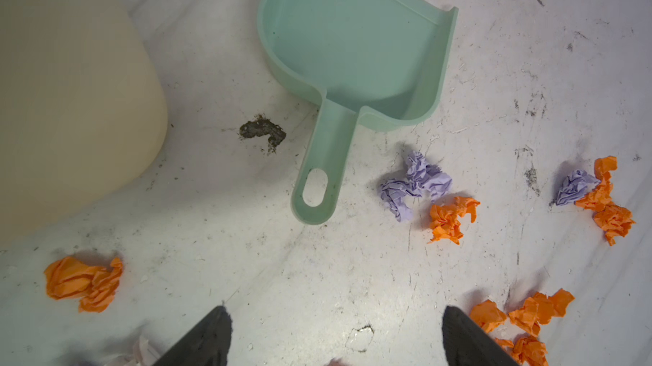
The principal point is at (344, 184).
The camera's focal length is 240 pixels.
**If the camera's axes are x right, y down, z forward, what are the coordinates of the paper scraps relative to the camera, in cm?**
(8.9, 2.8, 20.2)

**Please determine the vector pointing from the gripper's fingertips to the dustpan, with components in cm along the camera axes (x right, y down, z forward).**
(1.4, -15.6, 10.5)

